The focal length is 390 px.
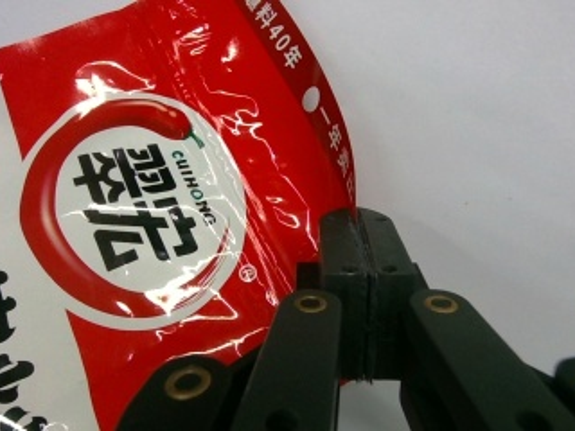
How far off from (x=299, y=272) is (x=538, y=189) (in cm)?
9.0

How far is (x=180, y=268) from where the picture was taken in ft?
0.37

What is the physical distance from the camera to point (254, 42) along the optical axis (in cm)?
14.2

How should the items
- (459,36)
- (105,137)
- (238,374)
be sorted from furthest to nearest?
(459,36)
(105,137)
(238,374)

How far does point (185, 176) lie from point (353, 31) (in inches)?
3.62

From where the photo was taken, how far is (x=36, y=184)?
0.406 feet

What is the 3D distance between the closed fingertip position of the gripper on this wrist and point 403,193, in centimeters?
2.9

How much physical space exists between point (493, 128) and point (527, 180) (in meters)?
0.02

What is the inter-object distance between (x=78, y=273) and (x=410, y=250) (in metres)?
0.10

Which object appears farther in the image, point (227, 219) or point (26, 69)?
point (26, 69)

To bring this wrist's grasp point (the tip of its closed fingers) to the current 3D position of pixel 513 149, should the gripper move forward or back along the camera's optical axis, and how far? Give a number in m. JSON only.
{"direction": "forward", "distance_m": 0.022}

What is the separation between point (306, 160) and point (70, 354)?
83mm

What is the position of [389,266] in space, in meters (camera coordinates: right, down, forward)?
(0.021, 0.010, 0.077)

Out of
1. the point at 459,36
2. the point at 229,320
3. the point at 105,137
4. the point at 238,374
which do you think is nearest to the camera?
the point at 238,374

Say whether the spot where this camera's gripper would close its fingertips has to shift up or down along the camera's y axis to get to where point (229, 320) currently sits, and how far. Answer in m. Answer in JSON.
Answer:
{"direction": "down", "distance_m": 0.022}

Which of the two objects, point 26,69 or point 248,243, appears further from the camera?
point 26,69

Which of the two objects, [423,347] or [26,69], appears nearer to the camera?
[423,347]

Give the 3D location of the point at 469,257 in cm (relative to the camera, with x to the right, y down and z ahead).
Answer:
(5.7, 1.3, 11.7)

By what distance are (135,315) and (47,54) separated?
0.11 metres

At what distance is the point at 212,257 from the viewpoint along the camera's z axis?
11.2cm

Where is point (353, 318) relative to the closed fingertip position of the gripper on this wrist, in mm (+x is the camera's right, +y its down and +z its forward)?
(-4, 14, -35)

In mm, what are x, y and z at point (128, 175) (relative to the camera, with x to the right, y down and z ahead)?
(-49, -13, 125)

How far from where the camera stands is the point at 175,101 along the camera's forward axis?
137 mm

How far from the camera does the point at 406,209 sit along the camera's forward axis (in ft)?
0.41

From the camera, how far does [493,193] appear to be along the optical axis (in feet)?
0.41

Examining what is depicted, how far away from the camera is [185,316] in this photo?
0.350 feet

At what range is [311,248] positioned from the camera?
0.10 meters
